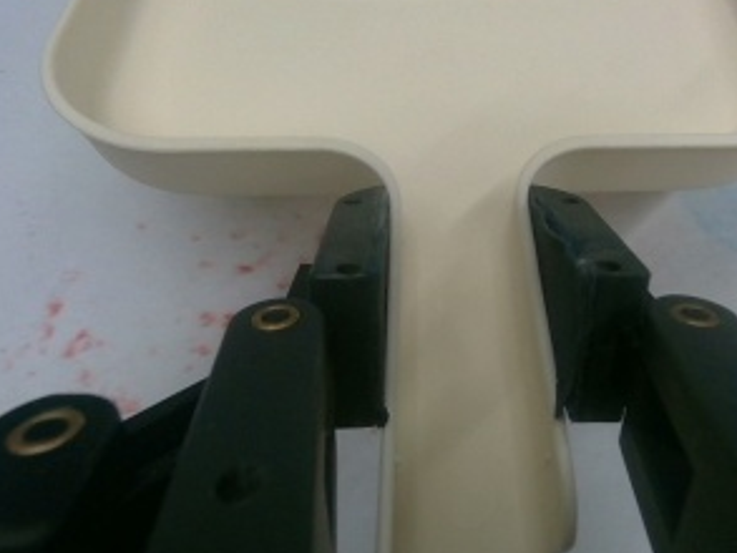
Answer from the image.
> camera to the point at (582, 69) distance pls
129 millimeters
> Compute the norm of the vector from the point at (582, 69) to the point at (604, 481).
102 millimeters
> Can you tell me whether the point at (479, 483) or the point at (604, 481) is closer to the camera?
the point at (479, 483)
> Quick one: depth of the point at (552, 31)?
136 millimeters
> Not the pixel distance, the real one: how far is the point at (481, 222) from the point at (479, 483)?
50 millimeters
